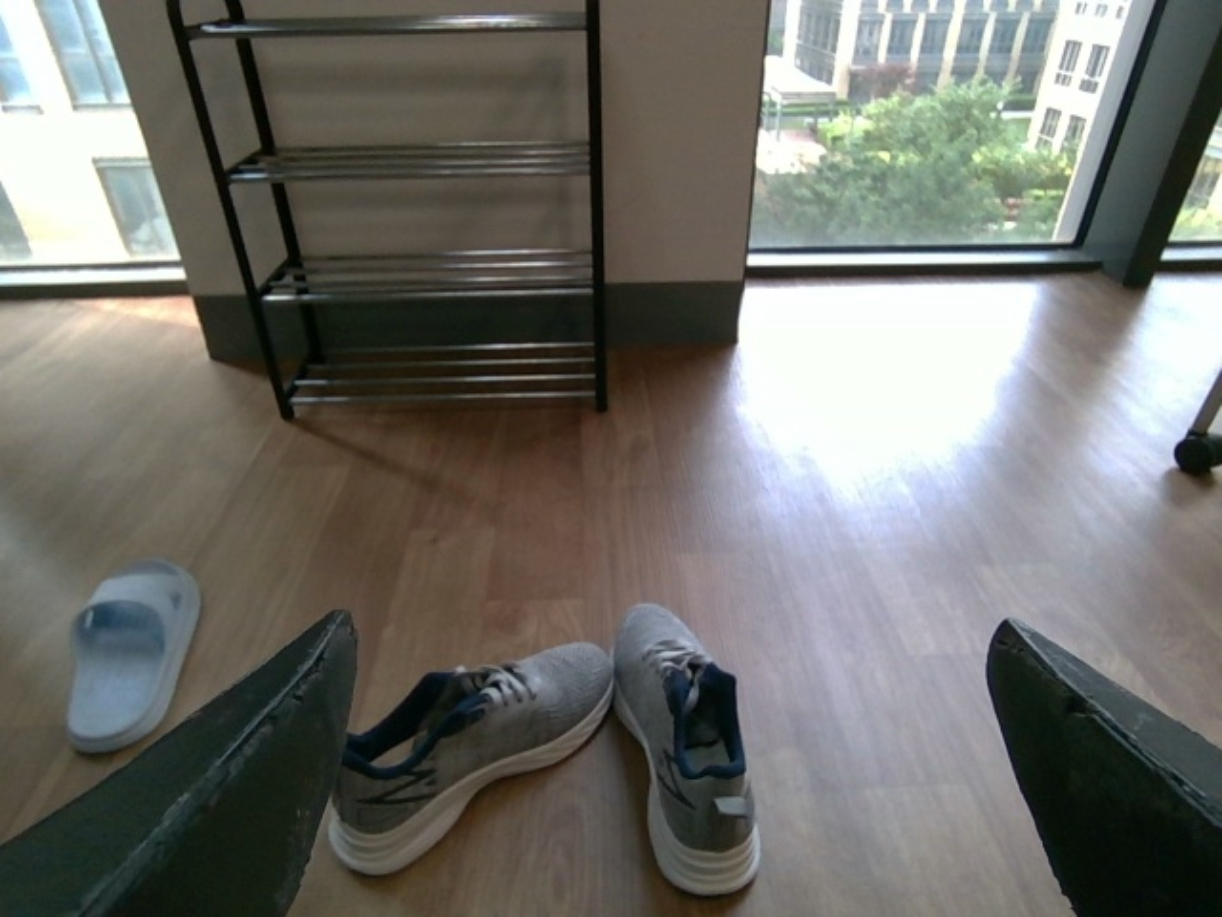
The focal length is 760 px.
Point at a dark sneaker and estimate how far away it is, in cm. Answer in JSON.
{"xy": [478, 726], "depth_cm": 59.3}
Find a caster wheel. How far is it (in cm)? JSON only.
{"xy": [1190, 449], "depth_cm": 100.4}
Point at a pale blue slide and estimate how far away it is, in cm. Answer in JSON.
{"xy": [134, 631], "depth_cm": 73.7}
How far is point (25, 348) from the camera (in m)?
1.35
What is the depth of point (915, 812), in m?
0.62
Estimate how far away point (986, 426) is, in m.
1.11
